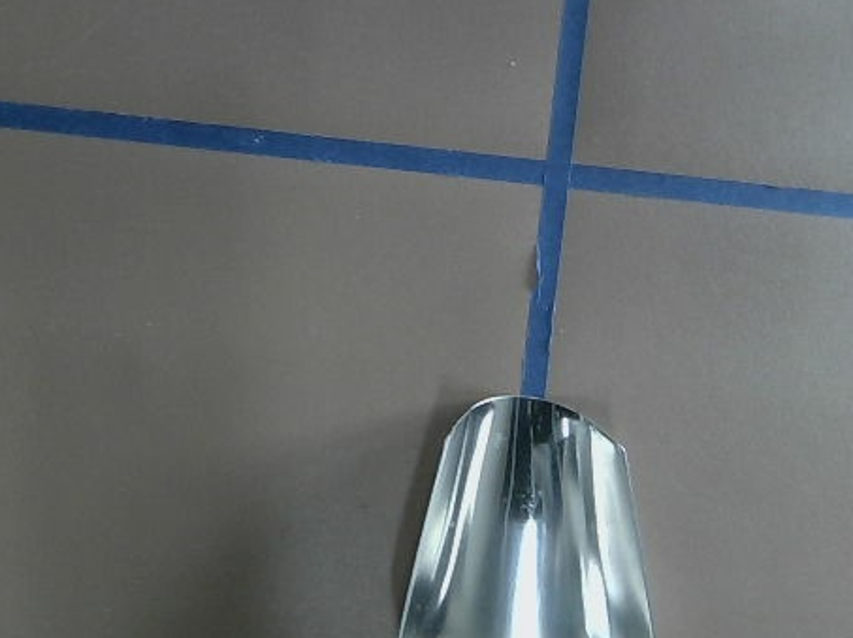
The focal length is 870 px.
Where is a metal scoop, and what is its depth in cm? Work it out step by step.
Position in the image: (526, 582)
Edge pixels: (415, 563), (641, 563)
Apparent span = 641 - 415 = 226 px
Real span ≈ 8.7 cm
Distance from the camera = focal length · real span / apparent span = 870 · 8.7 / 226 = 33.5 cm
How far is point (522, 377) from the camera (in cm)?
34.9
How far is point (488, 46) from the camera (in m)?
0.343
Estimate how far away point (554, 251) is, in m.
0.348
